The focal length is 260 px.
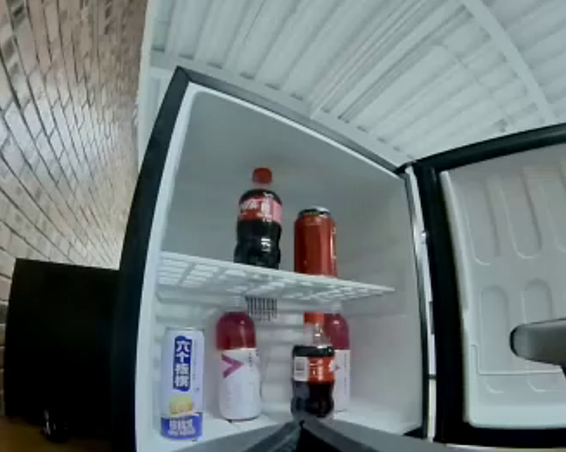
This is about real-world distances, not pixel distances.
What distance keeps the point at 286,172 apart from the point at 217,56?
6.090 ft

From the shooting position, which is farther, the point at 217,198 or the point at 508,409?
the point at 217,198

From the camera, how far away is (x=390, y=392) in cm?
34.3

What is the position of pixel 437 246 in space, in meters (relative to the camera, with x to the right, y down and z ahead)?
(0.233, 0.024, 0.362)

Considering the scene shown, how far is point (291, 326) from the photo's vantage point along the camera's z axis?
1.531 feet

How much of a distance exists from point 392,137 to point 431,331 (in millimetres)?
2566

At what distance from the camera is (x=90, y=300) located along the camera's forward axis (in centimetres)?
45.1

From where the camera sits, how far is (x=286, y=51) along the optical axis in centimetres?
176.4

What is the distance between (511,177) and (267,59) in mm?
1938

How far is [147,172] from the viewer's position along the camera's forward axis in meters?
0.232

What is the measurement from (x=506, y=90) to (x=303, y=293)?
2.619 metres

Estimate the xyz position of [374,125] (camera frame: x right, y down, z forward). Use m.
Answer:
(0.839, -0.963, 2.385)

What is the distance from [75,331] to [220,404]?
350mm

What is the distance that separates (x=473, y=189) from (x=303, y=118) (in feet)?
0.914

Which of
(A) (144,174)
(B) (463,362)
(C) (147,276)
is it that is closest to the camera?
(C) (147,276)

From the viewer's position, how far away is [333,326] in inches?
15.72

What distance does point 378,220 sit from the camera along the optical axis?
1.568ft

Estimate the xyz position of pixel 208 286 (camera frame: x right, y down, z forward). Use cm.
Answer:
(-11.2, 8.8, 37.5)

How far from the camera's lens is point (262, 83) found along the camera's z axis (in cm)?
203.9

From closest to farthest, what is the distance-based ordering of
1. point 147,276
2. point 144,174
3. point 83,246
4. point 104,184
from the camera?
1. point 147,276
2. point 144,174
3. point 83,246
4. point 104,184

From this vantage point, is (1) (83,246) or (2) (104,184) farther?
(2) (104,184)

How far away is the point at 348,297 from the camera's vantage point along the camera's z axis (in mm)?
437

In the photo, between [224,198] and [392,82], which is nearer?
[224,198]
